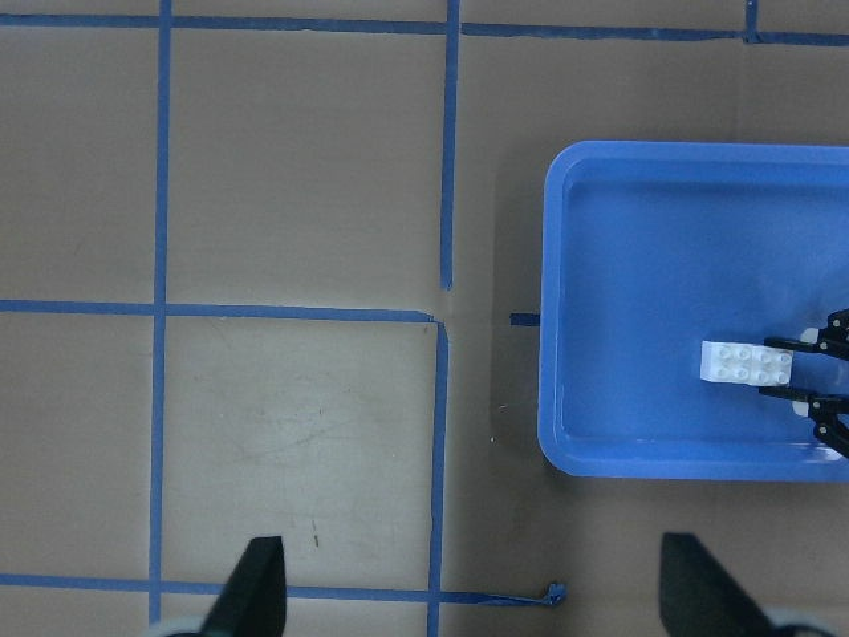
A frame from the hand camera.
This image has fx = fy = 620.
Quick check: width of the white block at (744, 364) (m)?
0.032 meters

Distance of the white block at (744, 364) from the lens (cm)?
49.7 centimeters

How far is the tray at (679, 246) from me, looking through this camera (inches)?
19.9 inches

